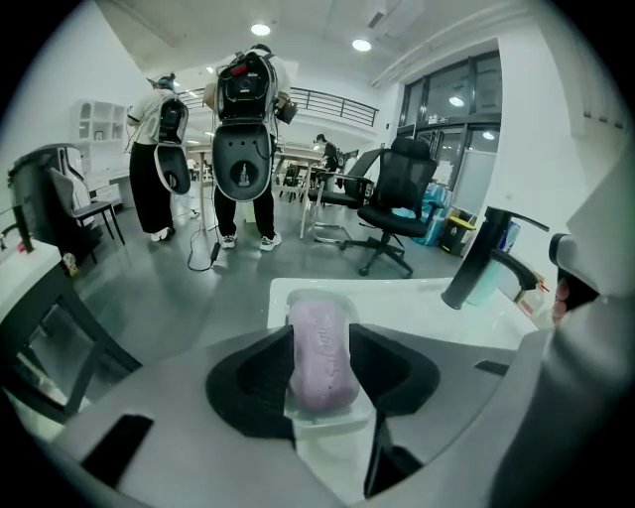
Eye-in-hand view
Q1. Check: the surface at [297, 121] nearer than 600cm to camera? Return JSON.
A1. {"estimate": true}

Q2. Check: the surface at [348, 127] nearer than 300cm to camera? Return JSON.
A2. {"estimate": false}

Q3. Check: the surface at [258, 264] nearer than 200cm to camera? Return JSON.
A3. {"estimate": true}

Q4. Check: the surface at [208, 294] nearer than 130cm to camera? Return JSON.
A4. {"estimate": true}

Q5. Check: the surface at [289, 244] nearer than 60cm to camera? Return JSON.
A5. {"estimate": false}

